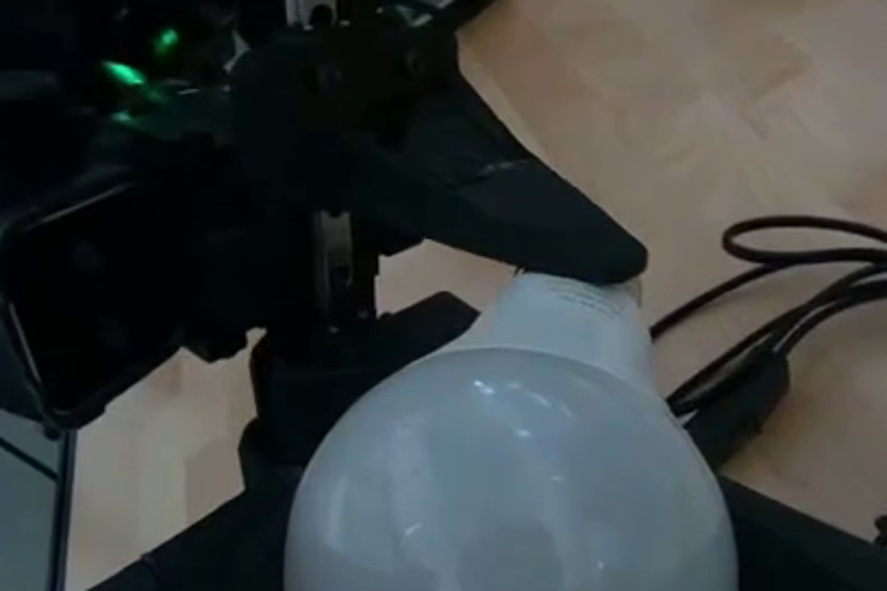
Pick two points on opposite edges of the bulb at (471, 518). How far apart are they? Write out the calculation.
Physical span: about 5.0 cm
Edge pixels: (292, 518), (727, 518)
Apparent span = 727 - 292 = 435 px
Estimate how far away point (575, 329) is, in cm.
10.2
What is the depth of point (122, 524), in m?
0.466
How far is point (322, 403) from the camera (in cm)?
17.3
